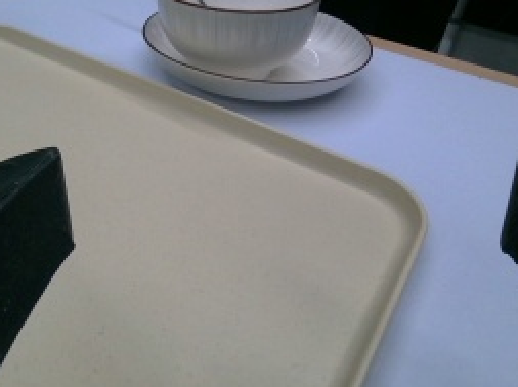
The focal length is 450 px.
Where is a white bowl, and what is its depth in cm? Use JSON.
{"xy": [238, 35], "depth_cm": 27.5}
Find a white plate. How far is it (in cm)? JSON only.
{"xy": [295, 82], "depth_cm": 28.2}
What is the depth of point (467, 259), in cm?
20.9
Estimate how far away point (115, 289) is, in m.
0.17
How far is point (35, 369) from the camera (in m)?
0.15
